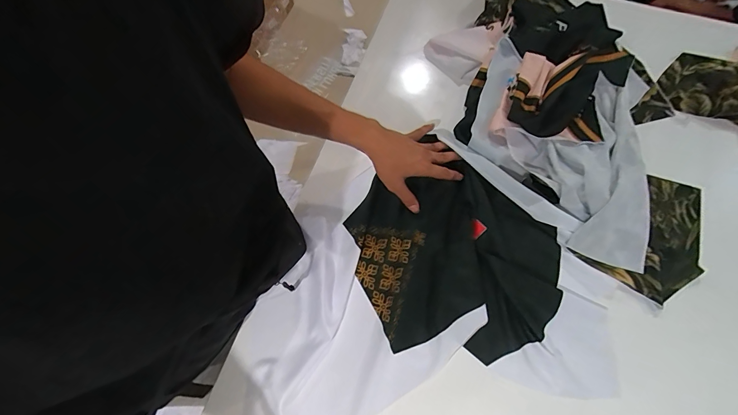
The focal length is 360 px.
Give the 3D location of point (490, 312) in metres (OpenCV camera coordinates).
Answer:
(0.179, 0.155, 0.527)

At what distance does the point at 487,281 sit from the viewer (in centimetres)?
53.7

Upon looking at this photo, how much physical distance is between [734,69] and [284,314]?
0.952 meters

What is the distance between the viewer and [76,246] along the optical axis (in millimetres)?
324

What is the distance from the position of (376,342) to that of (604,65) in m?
0.610

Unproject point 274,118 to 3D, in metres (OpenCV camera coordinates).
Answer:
(-0.128, -0.121, 0.486)

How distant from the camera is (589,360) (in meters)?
0.504

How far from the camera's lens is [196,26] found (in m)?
0.326

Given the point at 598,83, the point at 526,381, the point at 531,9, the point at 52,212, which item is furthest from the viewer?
the point at 531,9

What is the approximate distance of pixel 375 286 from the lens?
547 mm

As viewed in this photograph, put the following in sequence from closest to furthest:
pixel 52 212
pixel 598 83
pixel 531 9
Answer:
pixel 52 212
pixel 598 83
pixel 531 9

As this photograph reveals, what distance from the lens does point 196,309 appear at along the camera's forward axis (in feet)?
1.180

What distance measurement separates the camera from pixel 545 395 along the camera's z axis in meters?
0.494

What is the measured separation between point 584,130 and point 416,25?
37.6 cm

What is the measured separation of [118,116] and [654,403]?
29.24 inches

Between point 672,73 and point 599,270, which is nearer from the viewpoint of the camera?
point 599,270

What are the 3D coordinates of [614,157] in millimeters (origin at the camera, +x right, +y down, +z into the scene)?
(411, -84, 597)

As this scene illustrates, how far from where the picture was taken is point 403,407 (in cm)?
49.9

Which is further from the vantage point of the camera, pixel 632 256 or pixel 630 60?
pixel 630 60

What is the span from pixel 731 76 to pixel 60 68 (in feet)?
3.460

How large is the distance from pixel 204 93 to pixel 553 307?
53.2 centimetres

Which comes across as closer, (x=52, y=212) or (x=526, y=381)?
(x=52, y=212)

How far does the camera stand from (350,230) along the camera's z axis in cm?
58.0
